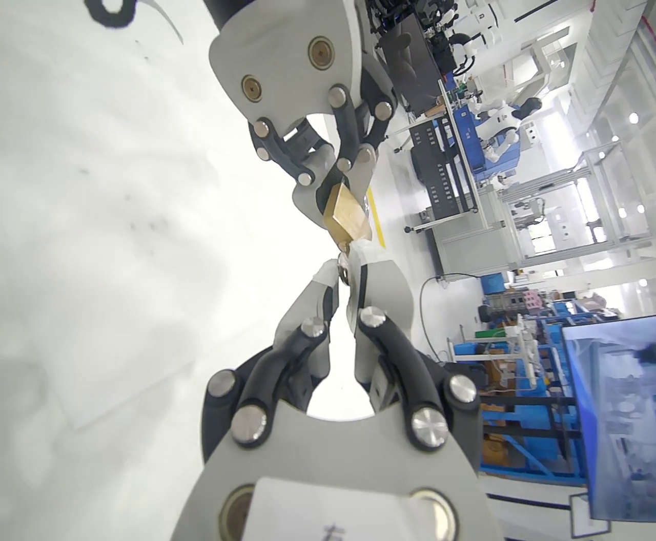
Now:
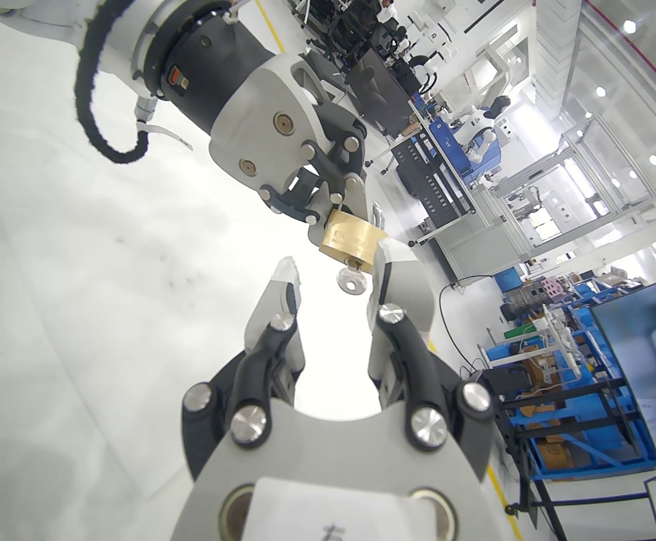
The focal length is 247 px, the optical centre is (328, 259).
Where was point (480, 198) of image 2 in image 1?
[486, 198]
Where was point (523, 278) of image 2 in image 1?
[506, 285]
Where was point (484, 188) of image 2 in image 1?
[492, 189]
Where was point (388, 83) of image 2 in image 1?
[423, 55]
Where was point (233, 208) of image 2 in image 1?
[218, 158]
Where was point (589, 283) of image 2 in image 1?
[568, 303]
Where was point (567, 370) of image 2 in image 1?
[524, 379]
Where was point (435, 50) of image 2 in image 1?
[480, 32]
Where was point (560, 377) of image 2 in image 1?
[516, 384]
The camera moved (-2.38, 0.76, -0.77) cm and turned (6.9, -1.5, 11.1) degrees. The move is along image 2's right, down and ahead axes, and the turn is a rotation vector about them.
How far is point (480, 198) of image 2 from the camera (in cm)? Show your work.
Same point in image 1: (486, 198)
Lens distortion: small
With the camera's turn undone = (486, 198) rotated by (-6.9, 1.5, -11.1) degrees = (479, 199)
Disparity in x = 479 - 480 = -1 px, too small to triangulate
Depth by eye ~ 281.8 cm
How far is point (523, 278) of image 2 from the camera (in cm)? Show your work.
Same point in image 1: (506, 285)
Lens distortion: too large to triangulate
Depth by eye ~ 519.8 cm
